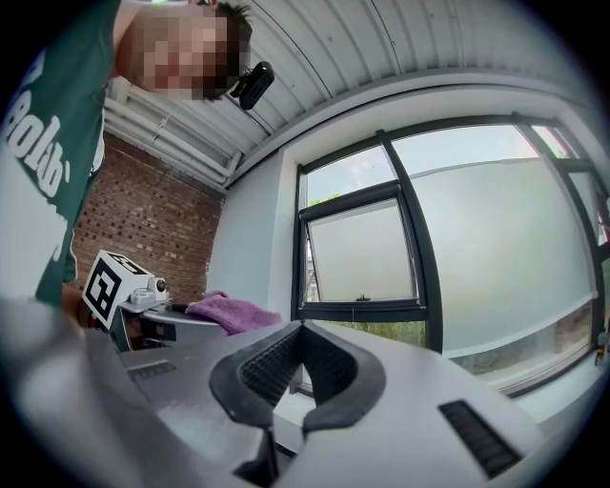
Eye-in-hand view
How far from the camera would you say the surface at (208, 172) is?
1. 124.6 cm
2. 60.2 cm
1
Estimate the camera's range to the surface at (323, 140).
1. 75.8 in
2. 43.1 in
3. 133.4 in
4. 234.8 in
2
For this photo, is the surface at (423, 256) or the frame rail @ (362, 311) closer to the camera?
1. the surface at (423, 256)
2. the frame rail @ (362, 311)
1
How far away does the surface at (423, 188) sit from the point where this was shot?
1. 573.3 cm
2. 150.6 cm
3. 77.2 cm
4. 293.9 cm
3
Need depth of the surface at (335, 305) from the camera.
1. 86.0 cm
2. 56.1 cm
1
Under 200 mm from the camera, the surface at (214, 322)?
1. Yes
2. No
1
